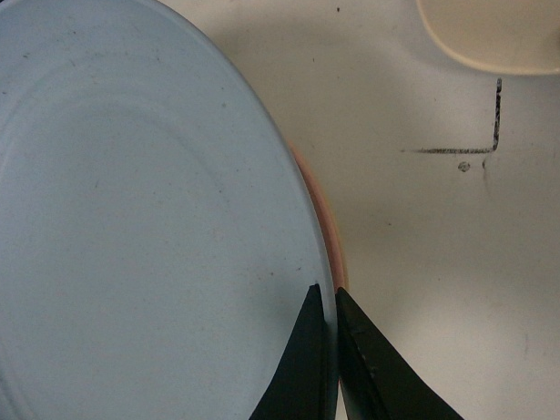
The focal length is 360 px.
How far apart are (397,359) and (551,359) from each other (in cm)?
11.6

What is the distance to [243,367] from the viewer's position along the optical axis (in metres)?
0.123

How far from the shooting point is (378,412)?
0.063 meters

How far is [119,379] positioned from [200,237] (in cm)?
7.3

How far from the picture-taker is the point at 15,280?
0.561 feet

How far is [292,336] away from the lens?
7.9cm

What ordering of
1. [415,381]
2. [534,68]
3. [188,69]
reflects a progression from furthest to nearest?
[534,68] > [188,69] > [415,381]

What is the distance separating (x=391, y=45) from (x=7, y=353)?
0.250 meters

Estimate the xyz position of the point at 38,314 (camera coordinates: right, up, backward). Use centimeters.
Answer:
(-11.2, -4.9, -16.6)

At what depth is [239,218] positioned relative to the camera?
12.1cm

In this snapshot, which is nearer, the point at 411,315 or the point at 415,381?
the point at 415,381

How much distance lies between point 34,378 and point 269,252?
0.458 ft

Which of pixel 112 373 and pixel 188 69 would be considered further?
pixel 112 373

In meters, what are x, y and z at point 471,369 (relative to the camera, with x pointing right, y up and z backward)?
(0.082, -0.068, -0.153)

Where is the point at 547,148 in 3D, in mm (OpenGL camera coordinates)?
(116, 27, -155)

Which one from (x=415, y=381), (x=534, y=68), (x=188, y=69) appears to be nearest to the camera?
(x=415, y=381)

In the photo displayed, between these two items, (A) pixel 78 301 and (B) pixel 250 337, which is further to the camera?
(A) pixel 78 301

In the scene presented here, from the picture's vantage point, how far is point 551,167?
0.153 metres

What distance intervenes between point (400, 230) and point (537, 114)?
0.078 meters

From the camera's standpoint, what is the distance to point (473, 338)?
15.4 cm

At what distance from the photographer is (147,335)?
14.0 centimetres

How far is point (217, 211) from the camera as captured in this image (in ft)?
0.411

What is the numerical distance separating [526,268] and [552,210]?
1.04 inches
